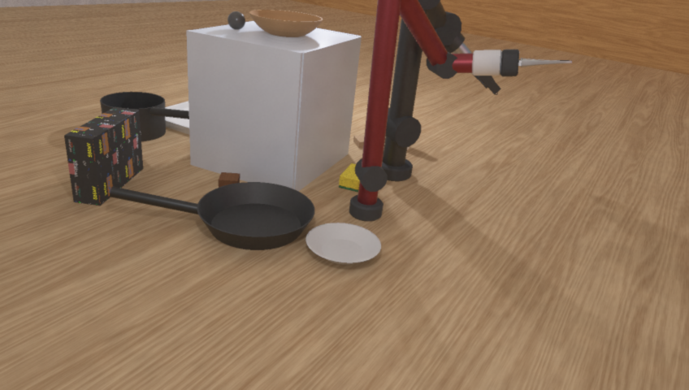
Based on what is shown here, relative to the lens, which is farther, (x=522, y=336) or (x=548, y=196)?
(x=548, y=196)

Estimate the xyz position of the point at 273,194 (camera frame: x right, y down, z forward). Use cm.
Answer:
(-16.1, -0.1, 116.6)

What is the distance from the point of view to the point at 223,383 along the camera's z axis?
0.70m

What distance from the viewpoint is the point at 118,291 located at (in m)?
0.85

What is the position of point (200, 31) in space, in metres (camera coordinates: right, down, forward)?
(-0.334, -0.379, 1.192)

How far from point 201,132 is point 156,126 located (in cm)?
24.9

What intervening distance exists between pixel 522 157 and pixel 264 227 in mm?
947

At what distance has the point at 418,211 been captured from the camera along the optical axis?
48.04 inches

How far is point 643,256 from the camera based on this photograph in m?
1.14

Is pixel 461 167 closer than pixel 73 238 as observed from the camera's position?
No

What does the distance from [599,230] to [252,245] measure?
823mm

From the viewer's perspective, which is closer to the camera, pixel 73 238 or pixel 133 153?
pixel 73 238

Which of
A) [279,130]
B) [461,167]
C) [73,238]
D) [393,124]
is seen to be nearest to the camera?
[73,238]

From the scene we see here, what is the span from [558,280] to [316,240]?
0.48 metres

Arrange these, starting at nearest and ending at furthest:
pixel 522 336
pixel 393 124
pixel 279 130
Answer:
pixel 522 336 → pixel 279 130 → pixel 393 124

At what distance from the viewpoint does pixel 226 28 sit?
4.158 feet

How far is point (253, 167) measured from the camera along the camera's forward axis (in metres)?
1.25

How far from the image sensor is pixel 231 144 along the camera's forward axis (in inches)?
49.07

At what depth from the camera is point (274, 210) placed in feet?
3.76

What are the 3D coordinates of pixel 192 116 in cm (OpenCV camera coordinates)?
(-37.2, -19.3, 126.4)

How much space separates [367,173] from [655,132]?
1.55 meters

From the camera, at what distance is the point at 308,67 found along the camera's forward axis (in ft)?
3.69

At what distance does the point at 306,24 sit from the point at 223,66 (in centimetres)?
21.6
